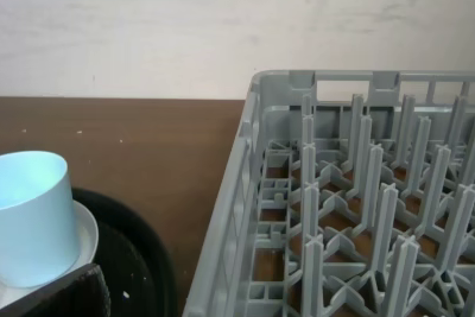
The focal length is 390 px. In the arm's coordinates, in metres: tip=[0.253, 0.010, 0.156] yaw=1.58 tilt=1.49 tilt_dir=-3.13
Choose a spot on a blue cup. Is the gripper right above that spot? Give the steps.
Blue cup: at (32, 201)
Going straight down, the gripper lands: below the image
Gap right in the image ~ -0.171 m
Gap up in the image ~ 0.135 m
Image right, in the arm's axes = (cos(yaw), sin(yaw)) = (cos(1.58), sin(1.58)) = (-0.009, 1.000)
Image up, in the arm's axes = (-sin(yaw), cos(yaw)) = (-1.000, -0.009)
Move = gap right * image right + gap up * image up = -0.171 * (-0.009, 1.000) + 0.135 * (-1.000, -0.009) = (-0.133, -0.172) m
Goal = tip + move = (0.253, 0.010) + (-0.133, -0.172) = (0.120, -0.162) m
Length of the move = sqrt((-0.133)**2 + (-0.172)**2) = 0.217 m
Lined up (within 0.02 m)? 0.217 >= 0.02, so no
